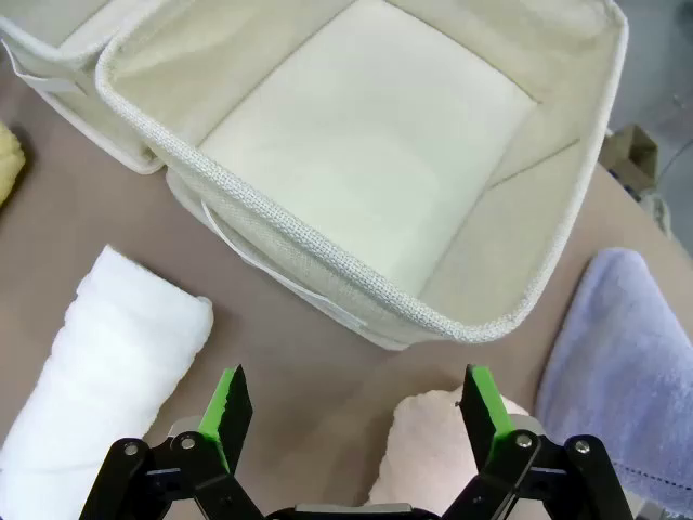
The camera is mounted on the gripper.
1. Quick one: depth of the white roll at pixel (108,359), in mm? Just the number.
178
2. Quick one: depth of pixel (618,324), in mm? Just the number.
225
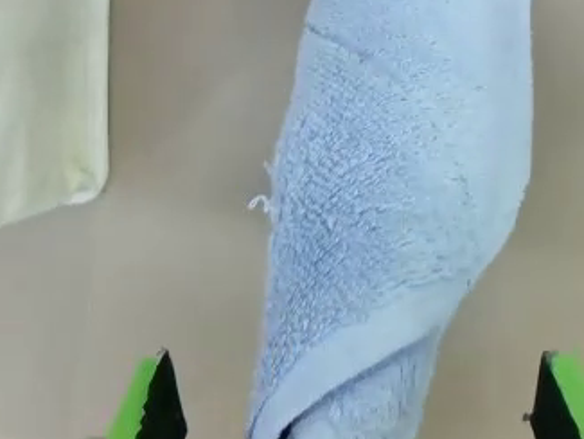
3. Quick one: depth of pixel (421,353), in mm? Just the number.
121
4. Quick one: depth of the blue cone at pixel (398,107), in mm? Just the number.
139
